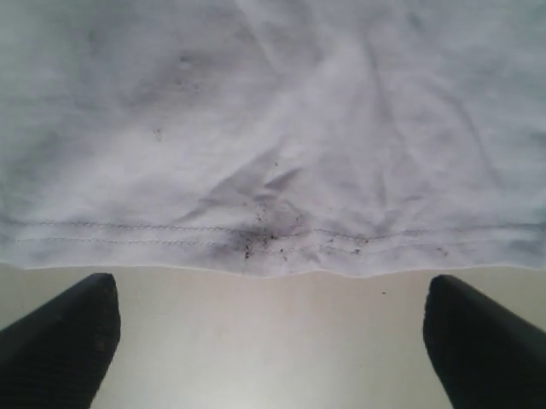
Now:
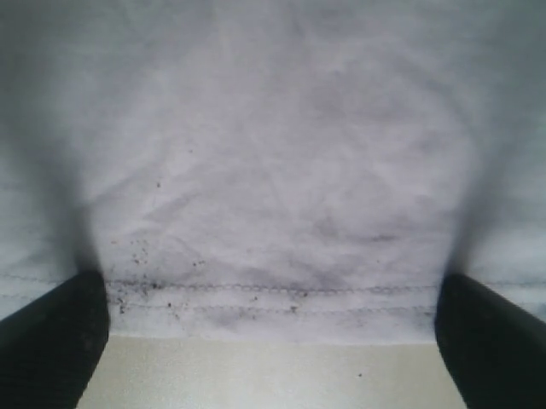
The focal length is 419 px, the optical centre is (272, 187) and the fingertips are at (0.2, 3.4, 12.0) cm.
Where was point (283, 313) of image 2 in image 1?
[350, 253]
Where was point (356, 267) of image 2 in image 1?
[396, 219]
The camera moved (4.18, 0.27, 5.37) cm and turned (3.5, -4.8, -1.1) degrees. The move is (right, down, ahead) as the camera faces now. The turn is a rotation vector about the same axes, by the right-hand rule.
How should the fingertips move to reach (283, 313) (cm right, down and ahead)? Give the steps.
Same point in image 1: (350, 253)
Lens distortion: small
Corrected for the turn = (350, 253) rotated by (-3.5, 4.8, 1.1) degrees = (387, 283)
Shift in x = 387 − 283 = 104 px
Pixels from centre = 387 − 272 = 115 px
Depth = (focal length × move right − pixels from centre × move ahead) / shift = (419 × 4.18 − 115 × 5.37) / 104 = (1751.42 − 617.55) / 104 = 1133.87 / 104 = 10.9 cm
Right of the camera = (x − centre x) × depth / focal length = (283 − 272) × 10.9 / 419 = 0.3 cm
Down from the camera = (y − centre y) × depth / focal length = (313 − 187) × 10.9 / 419 = 3.3 cm
From the fingertips = (right, down, depth) − fingertips = (0.3, 3.3, 10.9) − (0.2, 3.4, 12.0) = (0.1, -0.1, -1.1) cm
Between the fingers? yes
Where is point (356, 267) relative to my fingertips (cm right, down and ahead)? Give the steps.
Same point in image 1: (396, 219)
Lens distortion: small
Corrected for the turn = (396, 219) rotated by (-3.5, 4.8, 1.1) degrees = (435, 249)
Shift in x = 435 − 356 = 79 px
Pixels from centre = 435 − 272 = 163 px
Depth = (focal length × move right − pixels from centre × move ahead) / shift = (419 × 4.18 − 163 × 5.37) / 79 = (1751.42 − 875.31) / 79 = 876.11 / 79 = 11.1 cm
Right of the camera = (x − centre x) × depth / focal length = (356 − 272) × 11.1 / 419 = 2.2 cm
Down from the camera = (y − centre y) × depth / focal length = (267 − 187) × 11.1 / 419 = 2.1 cm
From the fingertips = (right, down, depth) − fingertips = (2.2, 2.1, 11.1) − (0.2, 3.4, 12.0) = (2.0, -1.3, -0.9) cm
Between the fingers? maybe
